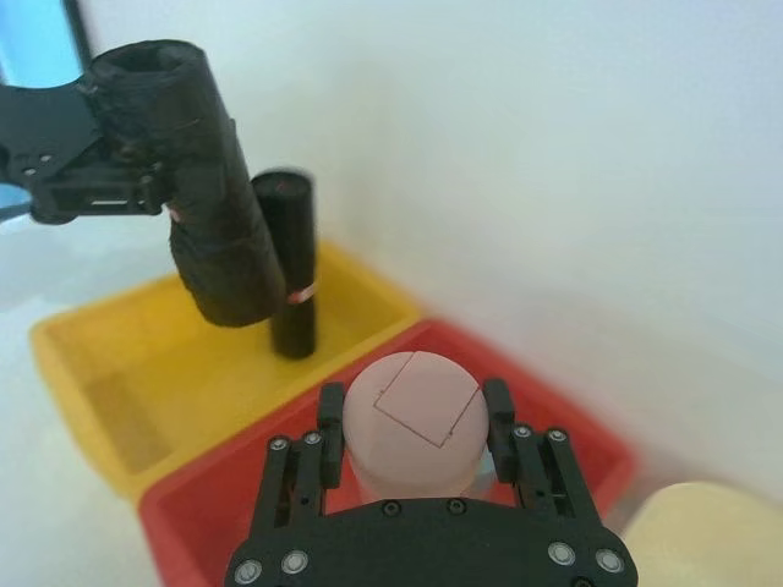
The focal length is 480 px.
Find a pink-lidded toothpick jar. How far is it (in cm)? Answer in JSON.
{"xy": [416, 410], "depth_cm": 15.0}
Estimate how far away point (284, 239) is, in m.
0.34
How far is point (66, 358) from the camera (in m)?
0.35
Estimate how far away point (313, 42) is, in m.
0.38
